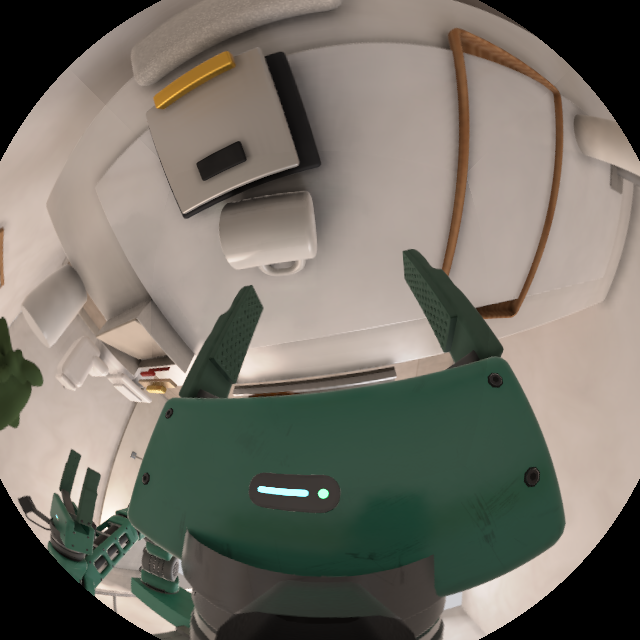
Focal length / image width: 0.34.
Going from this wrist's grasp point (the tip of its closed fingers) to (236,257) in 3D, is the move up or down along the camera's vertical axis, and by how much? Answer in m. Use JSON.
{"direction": "up", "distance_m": 0.025}

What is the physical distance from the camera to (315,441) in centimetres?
4.0

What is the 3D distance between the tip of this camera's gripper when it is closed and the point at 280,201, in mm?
75

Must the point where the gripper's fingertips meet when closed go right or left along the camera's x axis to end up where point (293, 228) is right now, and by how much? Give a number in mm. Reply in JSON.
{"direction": "left", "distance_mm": 25}

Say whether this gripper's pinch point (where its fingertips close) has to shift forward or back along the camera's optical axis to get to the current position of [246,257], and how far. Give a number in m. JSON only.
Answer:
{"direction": "forward", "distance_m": 0.023}

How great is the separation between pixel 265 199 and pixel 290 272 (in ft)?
0.31

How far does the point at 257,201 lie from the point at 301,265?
3.40 inches

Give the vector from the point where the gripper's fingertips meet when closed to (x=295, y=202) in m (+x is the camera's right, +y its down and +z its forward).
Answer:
(-0.024, -0.063, 0.004)

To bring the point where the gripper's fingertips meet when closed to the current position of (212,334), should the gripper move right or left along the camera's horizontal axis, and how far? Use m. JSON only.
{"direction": "left", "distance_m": 0.065}

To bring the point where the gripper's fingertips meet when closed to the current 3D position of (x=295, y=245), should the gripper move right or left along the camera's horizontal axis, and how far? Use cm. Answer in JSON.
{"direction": "left", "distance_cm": 2.4}

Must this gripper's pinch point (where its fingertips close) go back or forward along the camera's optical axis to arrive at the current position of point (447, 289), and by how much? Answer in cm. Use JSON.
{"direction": "back", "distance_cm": 5.9}

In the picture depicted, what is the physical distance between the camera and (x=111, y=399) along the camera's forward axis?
5.043ft

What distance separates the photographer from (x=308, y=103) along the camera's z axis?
0.12 meters

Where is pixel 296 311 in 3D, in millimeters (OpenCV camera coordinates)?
(-30, -11, 272)

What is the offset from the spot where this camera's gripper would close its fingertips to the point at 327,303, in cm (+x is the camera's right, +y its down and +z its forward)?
(0.4, 0.7, 11.9)

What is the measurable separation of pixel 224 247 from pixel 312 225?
0.241 feet

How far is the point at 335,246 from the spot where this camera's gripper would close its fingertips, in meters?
0.09

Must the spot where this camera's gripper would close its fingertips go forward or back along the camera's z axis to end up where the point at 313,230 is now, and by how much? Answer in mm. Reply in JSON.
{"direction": "forward", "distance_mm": 20}

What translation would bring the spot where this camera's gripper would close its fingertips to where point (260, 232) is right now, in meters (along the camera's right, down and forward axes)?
(-0.051, -0.040, 0.008)

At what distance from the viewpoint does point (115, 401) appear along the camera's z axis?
5.202 ft
